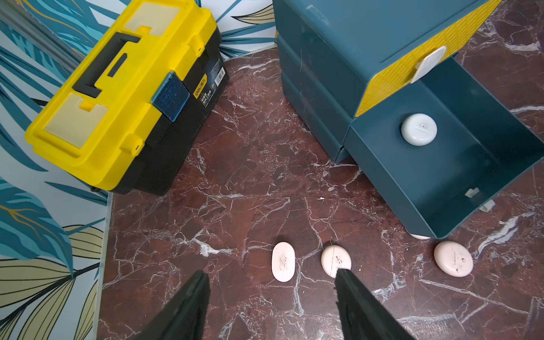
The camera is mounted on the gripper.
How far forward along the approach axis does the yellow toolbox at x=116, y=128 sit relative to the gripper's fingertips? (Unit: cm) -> 22
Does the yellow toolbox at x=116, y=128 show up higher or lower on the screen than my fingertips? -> higher
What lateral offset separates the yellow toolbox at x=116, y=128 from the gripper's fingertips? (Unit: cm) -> 23 left
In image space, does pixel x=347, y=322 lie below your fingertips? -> yes
